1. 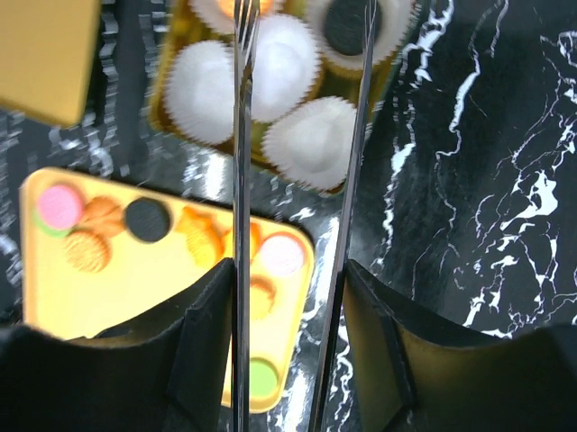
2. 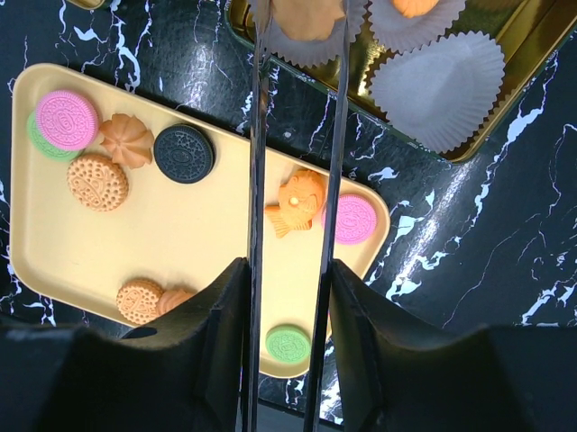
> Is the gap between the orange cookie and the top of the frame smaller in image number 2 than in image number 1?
yes
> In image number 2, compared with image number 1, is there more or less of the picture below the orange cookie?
more
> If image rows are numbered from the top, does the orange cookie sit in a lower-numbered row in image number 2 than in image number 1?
yes
